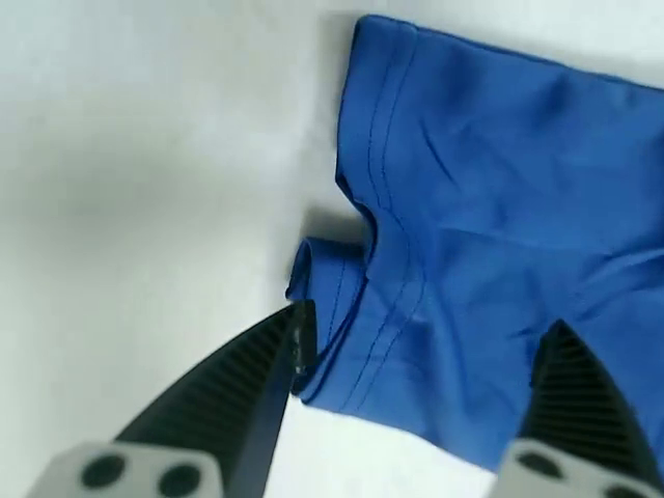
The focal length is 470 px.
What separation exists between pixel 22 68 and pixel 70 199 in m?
0.045

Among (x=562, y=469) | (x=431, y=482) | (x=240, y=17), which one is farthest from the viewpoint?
(x=431, y=482)

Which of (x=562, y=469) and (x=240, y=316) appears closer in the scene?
(x=562, y=469)

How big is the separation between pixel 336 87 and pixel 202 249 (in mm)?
77

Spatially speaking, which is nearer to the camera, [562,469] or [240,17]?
[562,469]

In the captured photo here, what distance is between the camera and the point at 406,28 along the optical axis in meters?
0.154

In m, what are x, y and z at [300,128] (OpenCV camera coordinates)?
(-0.014, -0.043, 0.164)

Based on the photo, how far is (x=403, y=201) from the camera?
17.2 cm

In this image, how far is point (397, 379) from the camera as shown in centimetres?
18.9

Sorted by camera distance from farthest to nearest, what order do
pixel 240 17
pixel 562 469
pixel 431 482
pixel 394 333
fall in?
pixel 431 482
pixel 394 333
pixel 240 17
pixel 562 469

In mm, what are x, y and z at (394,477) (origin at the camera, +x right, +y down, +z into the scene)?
(24, 104, 213)

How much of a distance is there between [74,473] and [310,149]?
12.2 cm

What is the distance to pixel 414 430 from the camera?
19.8 cm

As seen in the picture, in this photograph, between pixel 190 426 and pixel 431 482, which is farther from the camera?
pixel 431 482

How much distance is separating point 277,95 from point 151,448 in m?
0.120

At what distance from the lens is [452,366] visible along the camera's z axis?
0.612 ft

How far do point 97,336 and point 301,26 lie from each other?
140mm

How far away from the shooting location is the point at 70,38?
0.504 ft

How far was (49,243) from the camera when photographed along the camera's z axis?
174 mm

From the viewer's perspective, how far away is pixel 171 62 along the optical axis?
15.6 cm

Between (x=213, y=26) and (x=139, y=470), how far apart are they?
0.135 metres

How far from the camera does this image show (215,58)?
0.156m

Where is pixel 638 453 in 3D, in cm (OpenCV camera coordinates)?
(5.1, 3.5, 8.0)
